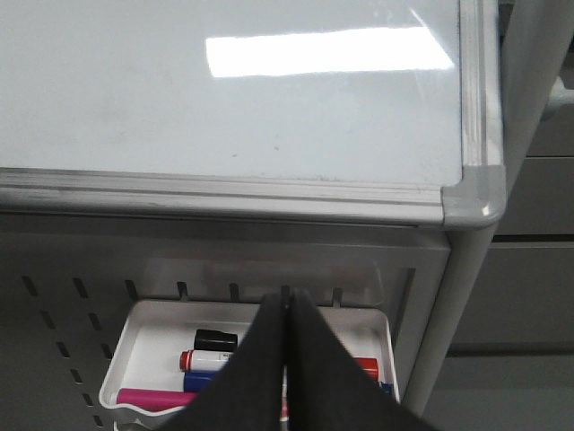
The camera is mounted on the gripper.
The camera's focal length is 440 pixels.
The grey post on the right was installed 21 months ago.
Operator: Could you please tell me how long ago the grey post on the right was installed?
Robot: 21 months ago
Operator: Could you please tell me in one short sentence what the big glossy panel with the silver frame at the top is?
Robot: It is a whiteboard.
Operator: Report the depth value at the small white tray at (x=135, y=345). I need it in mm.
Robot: 342 mm.
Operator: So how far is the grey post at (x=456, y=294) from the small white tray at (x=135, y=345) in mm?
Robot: 242 mm.
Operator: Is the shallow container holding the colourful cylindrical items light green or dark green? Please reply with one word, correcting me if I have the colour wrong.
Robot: White
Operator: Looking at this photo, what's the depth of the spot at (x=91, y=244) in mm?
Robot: 297 mm.
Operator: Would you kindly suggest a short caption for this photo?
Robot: Markers in a tray below a whiteboard
